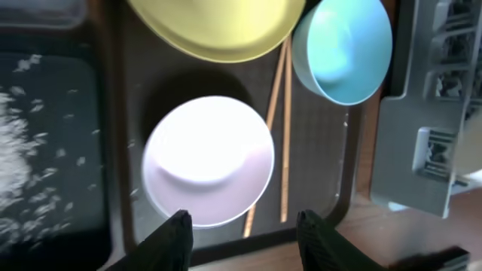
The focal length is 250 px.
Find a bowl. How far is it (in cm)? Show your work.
Position in the image: (342, 38)
Endpoints: (292, 52), (391, 52)
Size in the image = 391 - 292 = 99 px
Physical size ≈ 11.5 cm
Distance from the camera = focal length · physical size / size in the image = 250 · 11.5 / 99 = 29.0 cm
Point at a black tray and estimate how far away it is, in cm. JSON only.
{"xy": [168, 77], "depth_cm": 23.2}
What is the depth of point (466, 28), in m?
0.264
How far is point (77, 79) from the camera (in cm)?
20.3
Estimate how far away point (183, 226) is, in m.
0.087
